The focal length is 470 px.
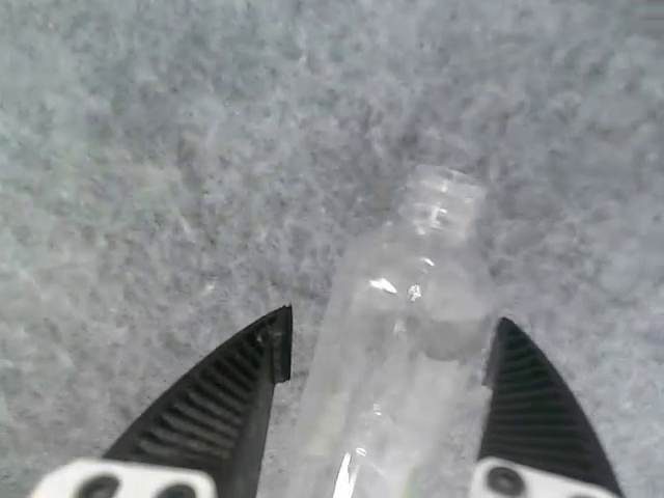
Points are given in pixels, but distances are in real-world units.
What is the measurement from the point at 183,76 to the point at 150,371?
0.097 meters

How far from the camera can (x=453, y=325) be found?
161mm

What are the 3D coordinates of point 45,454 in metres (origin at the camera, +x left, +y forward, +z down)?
(0.107, 0.169, 0.074)

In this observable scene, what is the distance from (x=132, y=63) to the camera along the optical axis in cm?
12.7

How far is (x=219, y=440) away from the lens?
0.285 ft

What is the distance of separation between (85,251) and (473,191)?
12.1 centimetres

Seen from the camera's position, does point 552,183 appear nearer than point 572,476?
No

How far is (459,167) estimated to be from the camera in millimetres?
142

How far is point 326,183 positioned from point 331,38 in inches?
1.56

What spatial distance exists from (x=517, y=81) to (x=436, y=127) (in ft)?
0.085

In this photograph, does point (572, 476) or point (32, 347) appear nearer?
point (572, 476)

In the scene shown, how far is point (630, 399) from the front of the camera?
17.7cm

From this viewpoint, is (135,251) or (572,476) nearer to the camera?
(572,476)

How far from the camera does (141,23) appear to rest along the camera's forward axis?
0.124 m

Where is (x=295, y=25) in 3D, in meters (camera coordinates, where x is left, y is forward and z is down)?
(0.012, 0.126, -0.060)

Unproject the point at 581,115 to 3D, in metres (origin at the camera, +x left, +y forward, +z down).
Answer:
(-0.071, 0.139, -0.040)

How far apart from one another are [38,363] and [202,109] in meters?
0.102

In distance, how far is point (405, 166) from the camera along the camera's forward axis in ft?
0.463

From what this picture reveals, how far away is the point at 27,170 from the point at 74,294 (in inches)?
1.56

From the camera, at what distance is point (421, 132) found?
0.138m

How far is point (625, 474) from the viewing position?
0.624 ft
